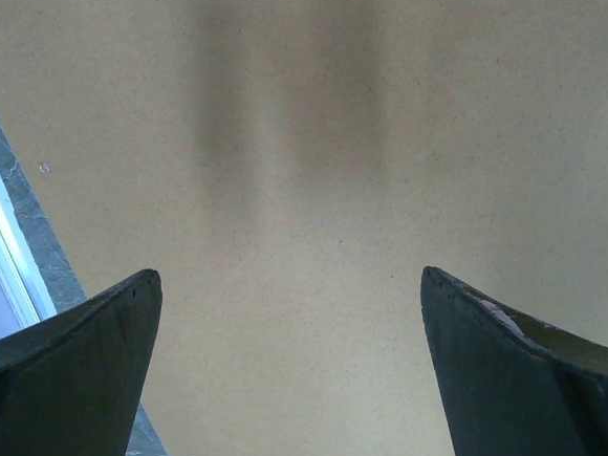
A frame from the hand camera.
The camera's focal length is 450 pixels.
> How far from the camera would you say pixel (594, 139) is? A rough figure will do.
17 cm
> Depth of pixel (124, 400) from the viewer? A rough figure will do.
11 cm
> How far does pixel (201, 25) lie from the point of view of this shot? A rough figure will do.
17 cm
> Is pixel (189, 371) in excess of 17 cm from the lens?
yes
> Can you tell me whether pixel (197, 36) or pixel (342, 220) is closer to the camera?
pixel (197, 36)
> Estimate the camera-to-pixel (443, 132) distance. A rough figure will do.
17 cm
